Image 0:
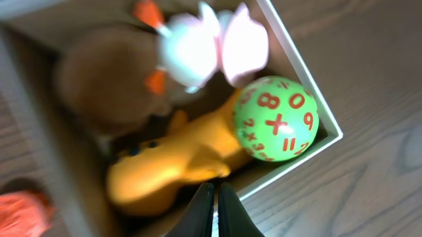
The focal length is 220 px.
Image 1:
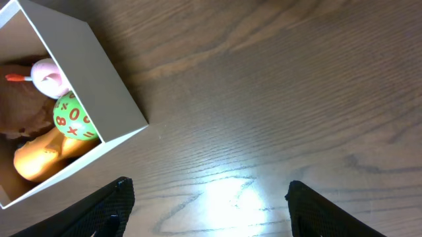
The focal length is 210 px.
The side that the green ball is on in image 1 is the left.
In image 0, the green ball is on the right.
